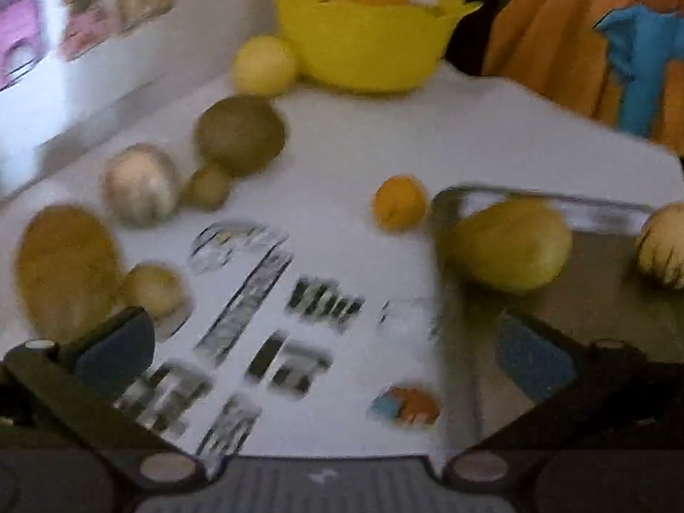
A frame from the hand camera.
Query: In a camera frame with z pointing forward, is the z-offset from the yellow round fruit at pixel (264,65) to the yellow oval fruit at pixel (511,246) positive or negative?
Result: negative
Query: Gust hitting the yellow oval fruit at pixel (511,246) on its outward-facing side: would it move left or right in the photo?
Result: left
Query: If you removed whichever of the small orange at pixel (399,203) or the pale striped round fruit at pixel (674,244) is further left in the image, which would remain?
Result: the pale striped round fruit
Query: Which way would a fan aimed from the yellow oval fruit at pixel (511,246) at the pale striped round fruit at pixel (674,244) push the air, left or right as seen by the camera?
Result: right
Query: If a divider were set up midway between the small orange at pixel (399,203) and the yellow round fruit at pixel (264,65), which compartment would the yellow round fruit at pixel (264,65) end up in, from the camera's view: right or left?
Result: left
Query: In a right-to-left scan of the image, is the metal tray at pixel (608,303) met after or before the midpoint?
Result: before
